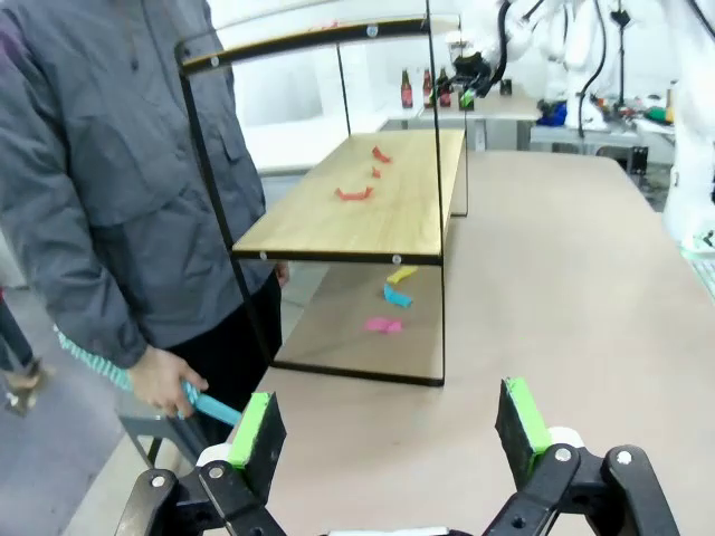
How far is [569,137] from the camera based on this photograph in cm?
161.4

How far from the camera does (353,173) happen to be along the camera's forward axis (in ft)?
1.62

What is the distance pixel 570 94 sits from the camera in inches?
61.37

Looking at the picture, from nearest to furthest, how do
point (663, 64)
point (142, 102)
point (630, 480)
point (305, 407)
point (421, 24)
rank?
point (630, 480) → point (421, 24) → point (305, 407) → point (142, 102) → point (663, 64)

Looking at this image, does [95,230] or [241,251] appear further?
[95,230]

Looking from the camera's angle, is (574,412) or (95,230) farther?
(95,230)

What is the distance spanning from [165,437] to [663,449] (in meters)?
1.16

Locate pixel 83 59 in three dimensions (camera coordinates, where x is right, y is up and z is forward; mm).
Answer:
(-350, 268, 366)

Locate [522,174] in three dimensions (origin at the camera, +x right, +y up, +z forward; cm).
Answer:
(35.6, 22.5, 84.6)

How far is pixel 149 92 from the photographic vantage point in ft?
1.52

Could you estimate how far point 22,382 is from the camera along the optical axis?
5.077ft

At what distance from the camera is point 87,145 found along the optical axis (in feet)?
1.33

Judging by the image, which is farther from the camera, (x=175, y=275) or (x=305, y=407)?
(x=175, y=275)

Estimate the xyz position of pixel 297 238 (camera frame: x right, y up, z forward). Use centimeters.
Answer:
(-6.1, 3.4, 37.2)

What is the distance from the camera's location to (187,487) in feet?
0.30

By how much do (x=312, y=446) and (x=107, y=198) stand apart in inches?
15.66

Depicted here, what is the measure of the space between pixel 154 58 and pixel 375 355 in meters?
0.51

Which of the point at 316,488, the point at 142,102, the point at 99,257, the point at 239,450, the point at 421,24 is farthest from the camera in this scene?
the point at 99,257

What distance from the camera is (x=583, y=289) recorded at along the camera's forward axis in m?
0.50

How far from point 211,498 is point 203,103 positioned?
0.60 meters

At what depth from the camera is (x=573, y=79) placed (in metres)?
1.50

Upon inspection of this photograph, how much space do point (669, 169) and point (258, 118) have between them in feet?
10.67

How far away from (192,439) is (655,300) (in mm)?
1123
